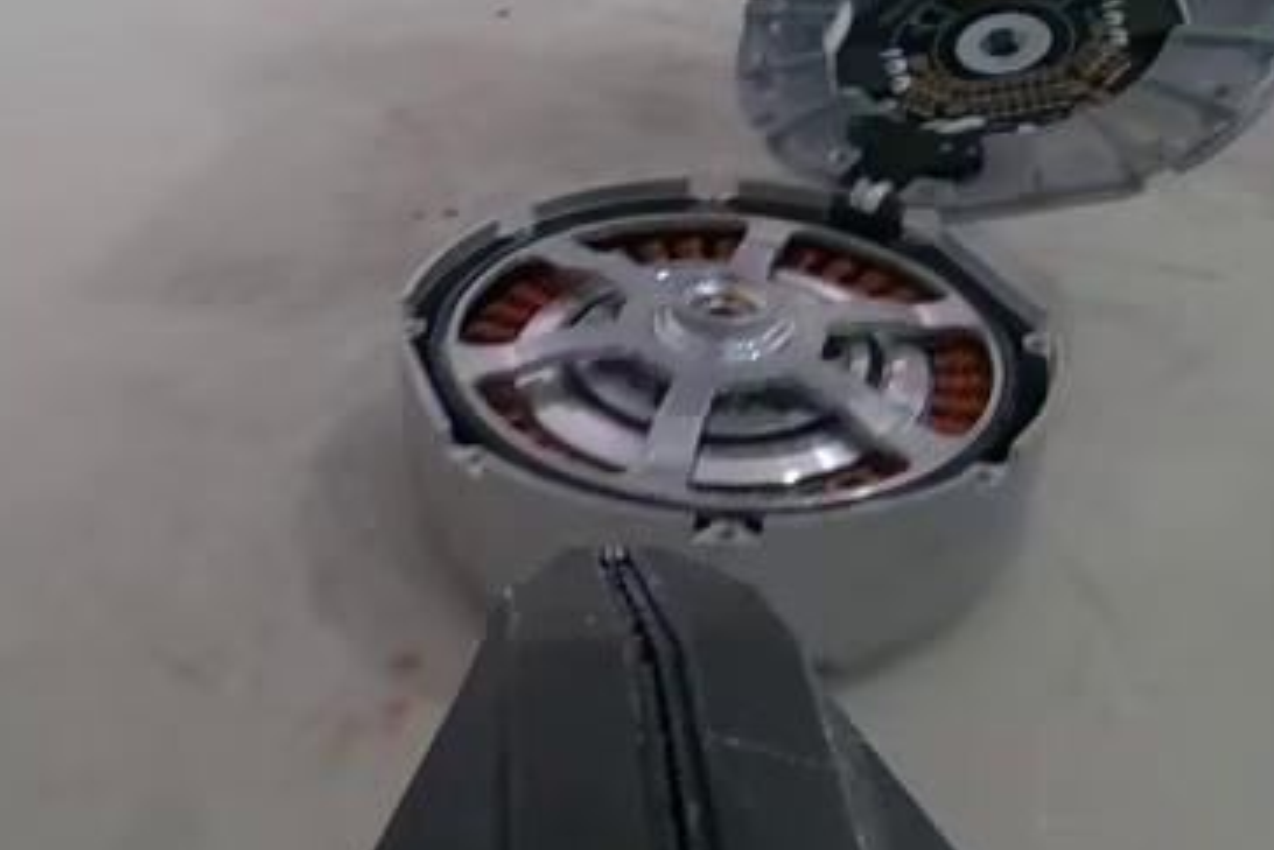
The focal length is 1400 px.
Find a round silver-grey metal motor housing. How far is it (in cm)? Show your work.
Position in the image: (761, 383)
Edges: (407, 340), (1031, 469)
Size in pixels = √((1031 - 407)² + (469 - 340)²) = 637 px
Real size ≈ 9.2 cm
Depth = focal length · real size / size in pixels = 1400 · 9.2 / 637 = 20.2 cm
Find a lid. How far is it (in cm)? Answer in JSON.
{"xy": [1058, 33], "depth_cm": 24.9}
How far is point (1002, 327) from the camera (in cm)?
21.3
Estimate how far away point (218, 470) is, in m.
0.231
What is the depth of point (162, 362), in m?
0.257
